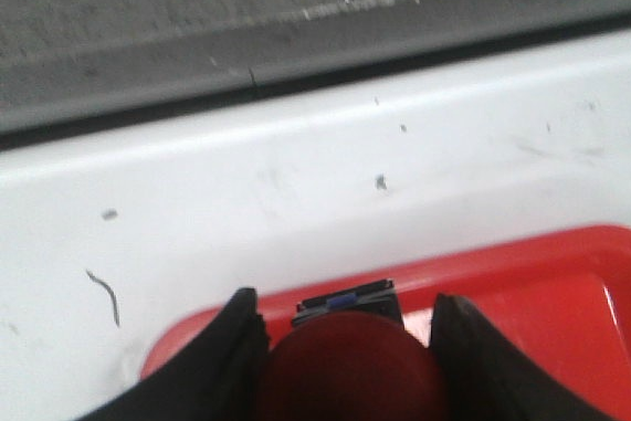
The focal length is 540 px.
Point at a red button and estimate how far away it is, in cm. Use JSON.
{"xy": [351, 404], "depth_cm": 9.7}
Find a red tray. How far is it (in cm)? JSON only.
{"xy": [575, 288], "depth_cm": 29.0}
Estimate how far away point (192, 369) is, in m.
0.085
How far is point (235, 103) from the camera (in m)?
0.312
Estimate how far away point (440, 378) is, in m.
0.105
